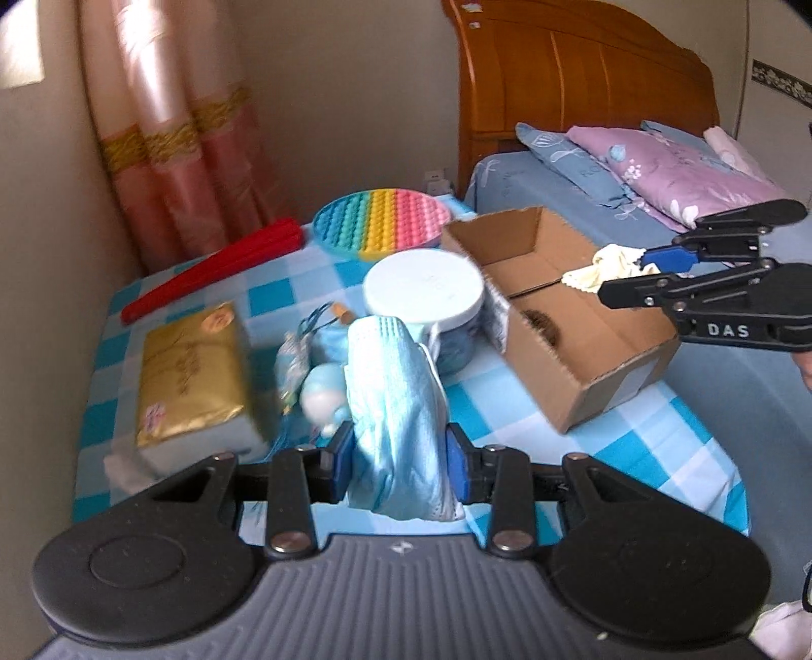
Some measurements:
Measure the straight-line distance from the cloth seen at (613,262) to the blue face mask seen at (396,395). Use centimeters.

15.8 centimeters

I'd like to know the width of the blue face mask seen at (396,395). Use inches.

1.4 inches

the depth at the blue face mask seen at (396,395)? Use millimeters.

141 millimeters

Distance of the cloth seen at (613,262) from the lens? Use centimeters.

20.0 centimeters

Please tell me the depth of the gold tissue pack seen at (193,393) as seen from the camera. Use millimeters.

244 millimeters

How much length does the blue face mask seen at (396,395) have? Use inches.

3.2 inches

